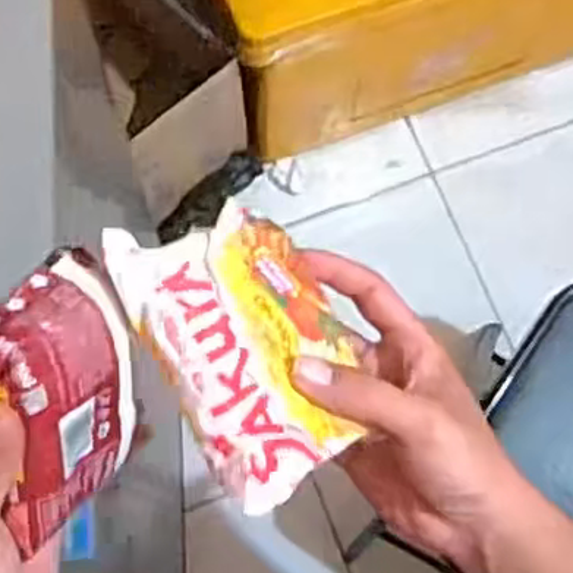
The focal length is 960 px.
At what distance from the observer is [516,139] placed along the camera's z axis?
69.31 inches

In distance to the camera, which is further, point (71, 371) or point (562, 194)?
point (562, 194)

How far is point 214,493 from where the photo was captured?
1.468m

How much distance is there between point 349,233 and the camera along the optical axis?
5.765 feet

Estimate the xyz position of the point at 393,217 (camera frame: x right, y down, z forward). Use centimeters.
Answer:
(19.3, -12.4, 176.1)

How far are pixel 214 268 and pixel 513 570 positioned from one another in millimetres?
199

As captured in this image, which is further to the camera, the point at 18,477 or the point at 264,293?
the point at 264,293

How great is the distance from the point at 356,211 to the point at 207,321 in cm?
137.0

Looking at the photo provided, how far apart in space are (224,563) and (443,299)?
618 mm

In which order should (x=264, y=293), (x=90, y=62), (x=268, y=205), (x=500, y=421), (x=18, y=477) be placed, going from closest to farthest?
(x=18, y=477)
(x=264, y=293)
(x=500, y=421)
(x=90, y=62)
(x=268, y=205)

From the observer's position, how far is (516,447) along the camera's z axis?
124.3 centimetres

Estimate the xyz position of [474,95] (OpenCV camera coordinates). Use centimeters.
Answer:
(32.8, -33.2, 172.2)

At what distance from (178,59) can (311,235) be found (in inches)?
15.26

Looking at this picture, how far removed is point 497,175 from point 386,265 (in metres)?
0.257

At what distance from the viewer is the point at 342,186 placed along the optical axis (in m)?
1.735

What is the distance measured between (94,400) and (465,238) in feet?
4.519

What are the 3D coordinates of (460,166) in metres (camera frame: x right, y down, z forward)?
(0.311, -0.213, 1.746)

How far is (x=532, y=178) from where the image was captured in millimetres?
1768

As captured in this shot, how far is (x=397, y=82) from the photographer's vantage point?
5.528 ft

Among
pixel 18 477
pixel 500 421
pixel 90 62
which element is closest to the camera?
pixel 18 477

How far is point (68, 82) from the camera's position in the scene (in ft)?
4.992

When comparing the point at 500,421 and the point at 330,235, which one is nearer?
the point at 500,421

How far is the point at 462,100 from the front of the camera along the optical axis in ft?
5.647
